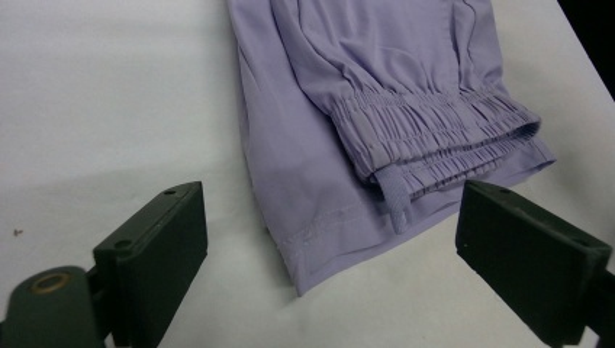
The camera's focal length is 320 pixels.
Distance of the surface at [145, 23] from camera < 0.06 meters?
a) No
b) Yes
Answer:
a
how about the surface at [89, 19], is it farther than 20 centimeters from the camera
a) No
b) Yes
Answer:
a
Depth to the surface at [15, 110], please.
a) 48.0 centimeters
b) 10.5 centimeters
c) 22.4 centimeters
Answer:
b
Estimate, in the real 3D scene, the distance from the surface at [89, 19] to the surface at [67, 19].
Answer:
0.7 centimeters
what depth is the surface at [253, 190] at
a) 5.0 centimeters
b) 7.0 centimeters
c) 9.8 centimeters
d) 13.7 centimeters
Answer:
d
